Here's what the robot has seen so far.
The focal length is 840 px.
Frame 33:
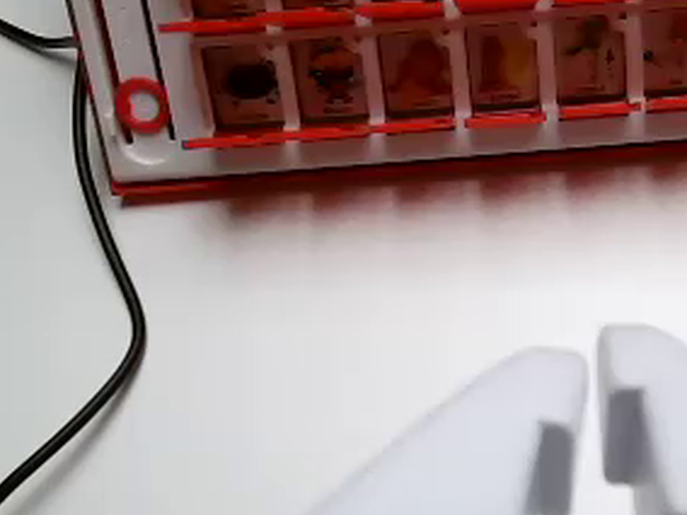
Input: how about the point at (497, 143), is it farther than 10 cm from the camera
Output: yes
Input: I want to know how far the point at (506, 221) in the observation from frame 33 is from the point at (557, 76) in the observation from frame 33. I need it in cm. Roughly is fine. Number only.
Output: 6
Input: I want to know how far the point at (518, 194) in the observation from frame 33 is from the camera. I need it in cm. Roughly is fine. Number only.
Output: 30
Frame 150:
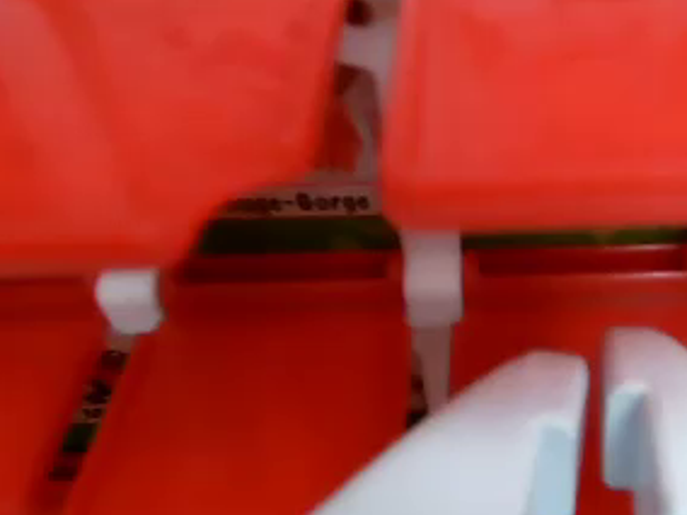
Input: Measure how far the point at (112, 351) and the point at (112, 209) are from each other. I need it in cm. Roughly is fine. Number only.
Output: 6
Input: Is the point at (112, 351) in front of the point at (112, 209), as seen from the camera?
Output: no
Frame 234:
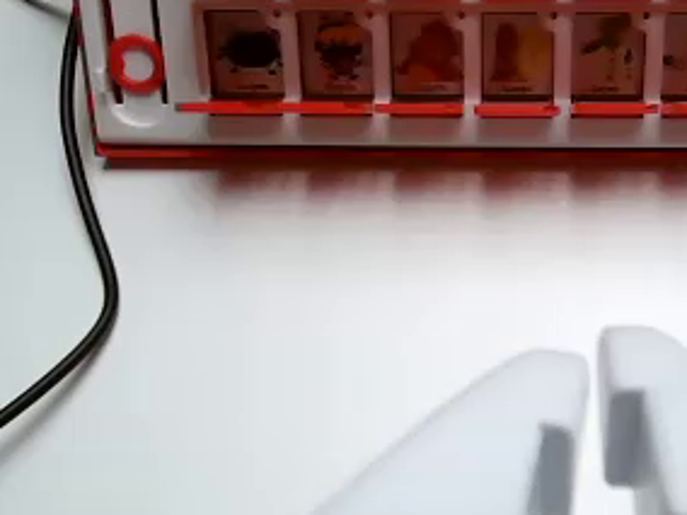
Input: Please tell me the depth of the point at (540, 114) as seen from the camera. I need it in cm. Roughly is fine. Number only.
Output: 28
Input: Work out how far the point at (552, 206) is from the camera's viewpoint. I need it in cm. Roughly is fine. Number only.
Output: 28
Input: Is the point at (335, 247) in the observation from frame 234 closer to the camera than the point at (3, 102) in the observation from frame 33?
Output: yes
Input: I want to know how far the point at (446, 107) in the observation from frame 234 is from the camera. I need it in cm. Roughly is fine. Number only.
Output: 28
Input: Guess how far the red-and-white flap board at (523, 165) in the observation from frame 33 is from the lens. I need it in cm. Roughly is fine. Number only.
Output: 31
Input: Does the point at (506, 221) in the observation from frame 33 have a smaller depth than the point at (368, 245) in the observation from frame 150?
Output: no
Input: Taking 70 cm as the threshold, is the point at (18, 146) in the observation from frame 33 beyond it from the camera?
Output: no
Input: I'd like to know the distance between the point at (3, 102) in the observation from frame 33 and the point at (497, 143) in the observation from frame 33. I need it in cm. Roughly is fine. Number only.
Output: 21
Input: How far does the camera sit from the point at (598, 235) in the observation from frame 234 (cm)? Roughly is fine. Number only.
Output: 27
